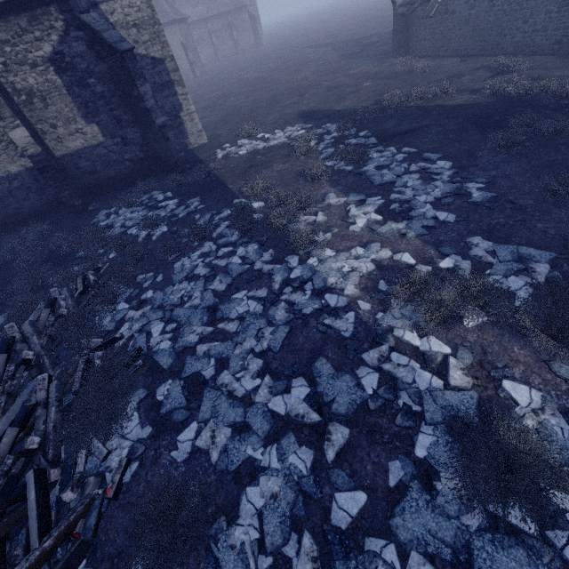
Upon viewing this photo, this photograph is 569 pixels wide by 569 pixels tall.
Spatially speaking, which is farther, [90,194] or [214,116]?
[214,116]

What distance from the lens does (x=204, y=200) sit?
11031 mm

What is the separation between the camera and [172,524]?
360 centimetres

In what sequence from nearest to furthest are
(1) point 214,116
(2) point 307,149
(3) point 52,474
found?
(3) point 52,474 → (2) point 307,149 → (1) point 214,116

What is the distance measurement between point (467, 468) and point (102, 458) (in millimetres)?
5167

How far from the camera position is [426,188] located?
25.8 feet

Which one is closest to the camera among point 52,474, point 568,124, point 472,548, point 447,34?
point 472,548

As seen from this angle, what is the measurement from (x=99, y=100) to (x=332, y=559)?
1659 cm

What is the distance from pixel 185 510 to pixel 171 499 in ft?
0.91

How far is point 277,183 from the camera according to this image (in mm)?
10312

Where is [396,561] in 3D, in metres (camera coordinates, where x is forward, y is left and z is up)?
(3.04, -1.19, -2.96)

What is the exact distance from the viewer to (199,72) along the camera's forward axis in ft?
156

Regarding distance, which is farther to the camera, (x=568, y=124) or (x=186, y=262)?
(x=568, y=124)

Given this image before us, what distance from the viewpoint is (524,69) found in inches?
510

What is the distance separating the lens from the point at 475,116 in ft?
35.0

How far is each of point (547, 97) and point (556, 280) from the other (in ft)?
33.1

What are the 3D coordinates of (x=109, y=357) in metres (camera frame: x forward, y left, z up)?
(5.88, 3.61, -1.51)

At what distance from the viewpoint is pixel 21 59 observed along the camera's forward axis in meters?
10.7

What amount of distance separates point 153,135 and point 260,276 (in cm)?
1053

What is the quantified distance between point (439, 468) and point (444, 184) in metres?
7.08

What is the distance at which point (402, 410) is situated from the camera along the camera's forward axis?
160 inches

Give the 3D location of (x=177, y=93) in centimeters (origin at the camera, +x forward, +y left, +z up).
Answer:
(1512, 570, 1014)

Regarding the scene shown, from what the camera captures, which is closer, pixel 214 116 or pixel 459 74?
pixel 459 74
